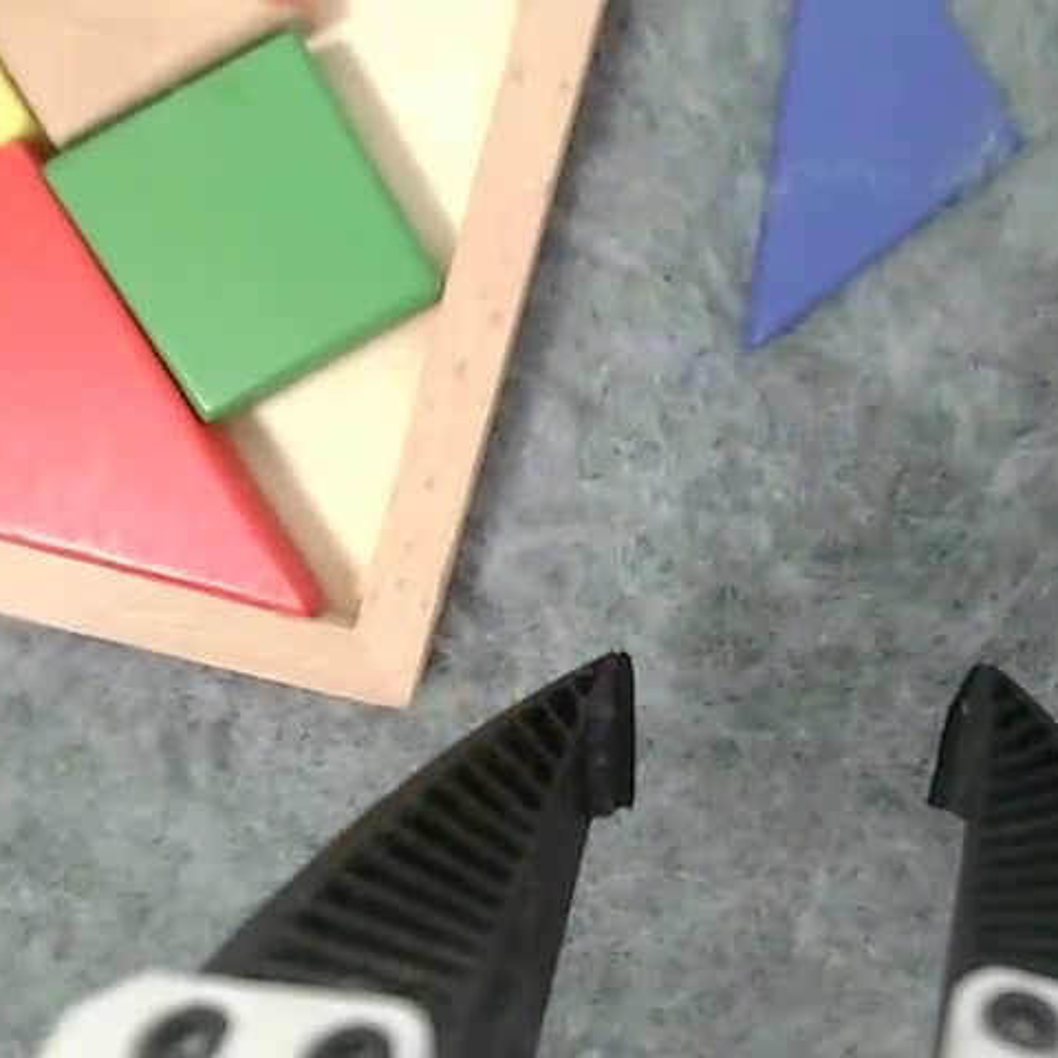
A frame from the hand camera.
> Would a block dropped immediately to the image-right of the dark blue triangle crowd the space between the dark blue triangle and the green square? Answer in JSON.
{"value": "no"}
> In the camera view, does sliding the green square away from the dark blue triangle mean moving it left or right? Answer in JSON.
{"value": "left"}
